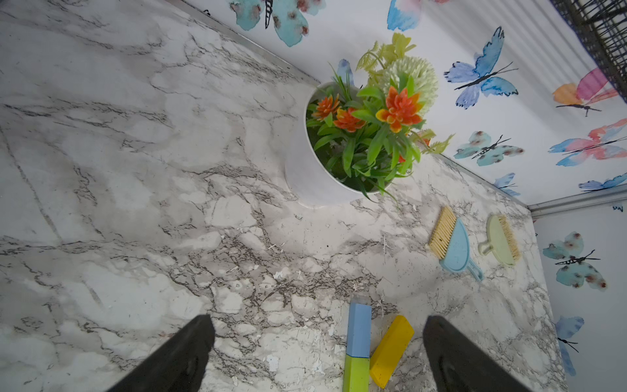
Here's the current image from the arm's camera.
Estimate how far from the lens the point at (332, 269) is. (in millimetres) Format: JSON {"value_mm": 323}
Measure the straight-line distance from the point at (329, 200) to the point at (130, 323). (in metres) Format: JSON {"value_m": 0.230}
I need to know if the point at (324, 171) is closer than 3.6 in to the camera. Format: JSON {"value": false}
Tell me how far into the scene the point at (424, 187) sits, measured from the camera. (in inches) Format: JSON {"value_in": 18.5}
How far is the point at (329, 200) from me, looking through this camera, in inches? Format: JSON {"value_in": 10.5}
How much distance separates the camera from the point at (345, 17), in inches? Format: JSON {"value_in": 13.1}
